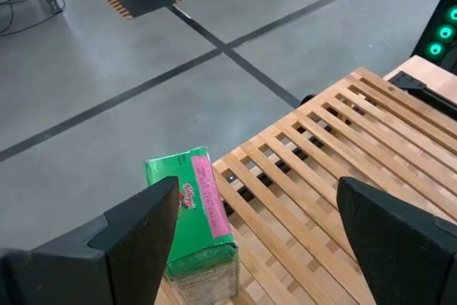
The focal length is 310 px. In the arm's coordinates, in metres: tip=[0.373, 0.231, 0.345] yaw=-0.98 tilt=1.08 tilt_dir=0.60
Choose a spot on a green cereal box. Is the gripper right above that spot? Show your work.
Green cereal box: at (190, 220)
Spot straight below the gripper: below the picture
Offset right in the picture: about -0.035 m
Offset up in the picture: about 0.020 m
Picture right, in the arm's axes = (cos(yaw), sin(yaw)) = (cos(-0.98), sin(-0.98)) = (0.557, -0.830)
Picture up, in the arm's axes = (-sin(yaw), cos(yaw)) = (0.830, 0.557)
Move = offset right * picture right + offset up * picture up = -0.035 * (0.557, -0.830) + 0.020 * (0.830, 0.557) = (-0.003, 0.040) m
Target = tip + move = (0.373, 0.231) + (-0.003, 0.040) = (0.370, 0.271) m
Length of the move = sqrt((-0.003)^2 + 0.040^2) = 0.040 m
Lined up (within 0.02 m)? 0.040 >= 0.02, so no
